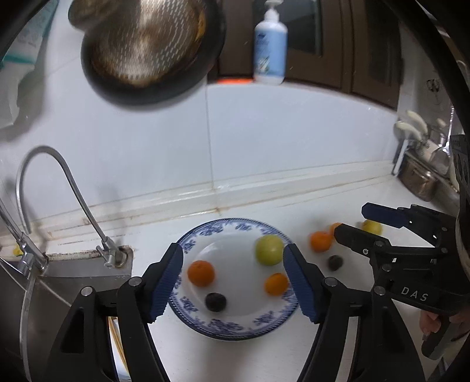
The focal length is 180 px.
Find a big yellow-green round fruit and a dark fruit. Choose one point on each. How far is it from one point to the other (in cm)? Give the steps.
Big yellow-green round fruit: at (270, 246), depth ≈ 24.8 cm
Dark fruit: at (216, 301), depth ≈ 20.1 cm
Gap across the image ≈ 9.7 cm
Depth gap = 24.8 - 20.1 = 4.7 cm
Straight-line distance = √(gap across the image² + depth gap²) = √(9.7² + 4.7²) = 10.8 cm
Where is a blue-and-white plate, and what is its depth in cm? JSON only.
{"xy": [224, 243], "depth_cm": 29.8}
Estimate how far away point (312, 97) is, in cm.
28.8
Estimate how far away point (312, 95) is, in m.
0.285
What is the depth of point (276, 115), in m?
0.298
